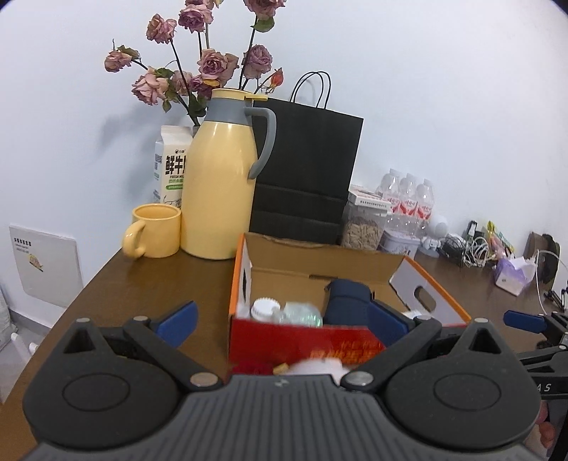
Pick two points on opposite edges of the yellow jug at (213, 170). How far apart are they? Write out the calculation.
Real span: about 13.0 cm
Edges: (186, 162), (255, 183)
Apparent span = sqrt((255 - 186)^2 + (183 - 162)^2) = 72 px
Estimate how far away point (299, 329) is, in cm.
25.0
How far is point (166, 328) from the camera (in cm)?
10.3
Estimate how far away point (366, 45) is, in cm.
57.4
